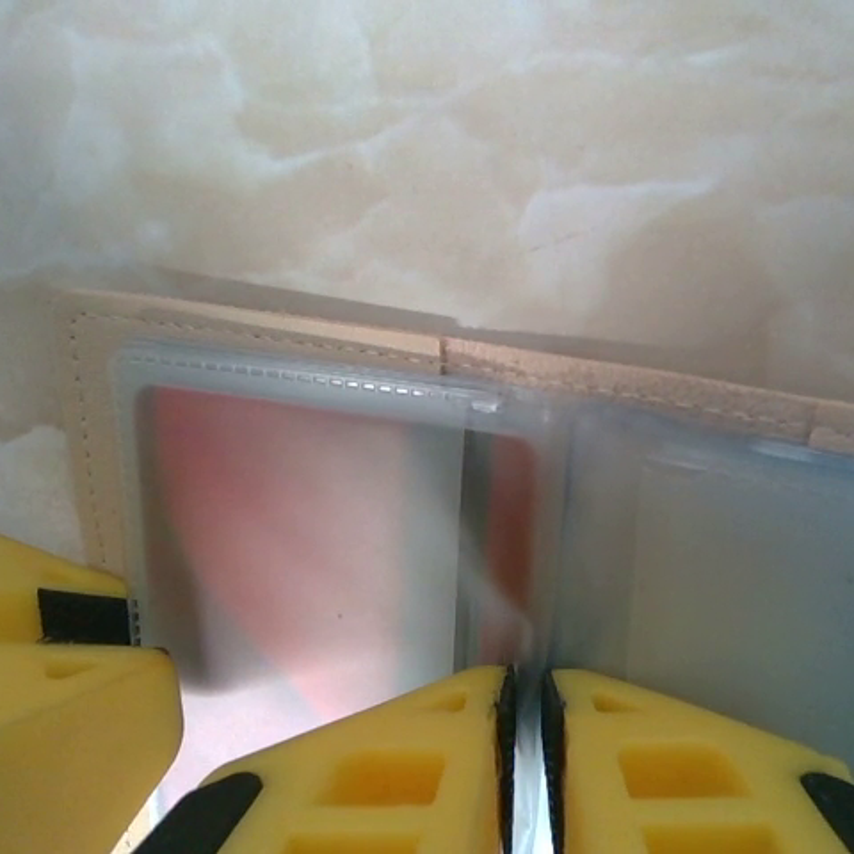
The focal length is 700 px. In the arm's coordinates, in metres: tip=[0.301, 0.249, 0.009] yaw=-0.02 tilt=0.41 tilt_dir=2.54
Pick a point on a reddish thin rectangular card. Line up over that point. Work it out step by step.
Reddish thin rectangular card: pixel (301, 536)
Going straight down, the gripper lands at: (535, 699)
Gap right in the image ≈ -0.030 m
Gap up in the image ≈ 0.020 m
Image right, in the arm's axes = (cos(yaw), sin(yaw)) = (cos(-0.02), sin(-0.02)) = (1.000, -0.020)
Image up, in the arm's axes = (-sin(yaw), cos(yaw)) = (0.020, 1.000)
Move = gap right × image right + gap up × image up = -0.030 × (1.000, -0.020) + 0.020 × (0.020, 1.000) = (-0.030, 0.021) m
New position = tip + move = (0.301, 0.249) + (-0.030, 0.021) = (0.271, 0.270) m
Length of the move = √((-0.030)² + 0.021²) = 0.037 m
Lined up before moving (within 0.02 m)? 0.037 ≥ 0.02, so no
